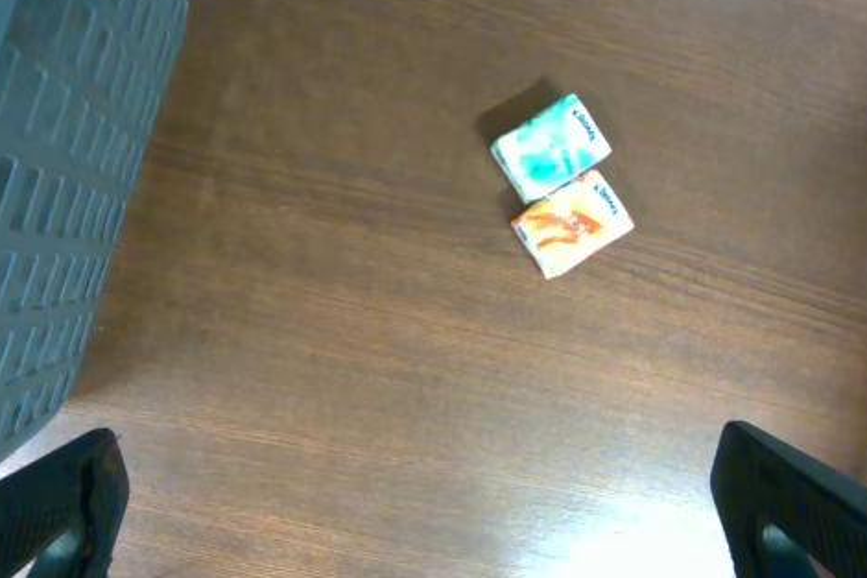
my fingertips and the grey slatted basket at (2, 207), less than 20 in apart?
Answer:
Yes.
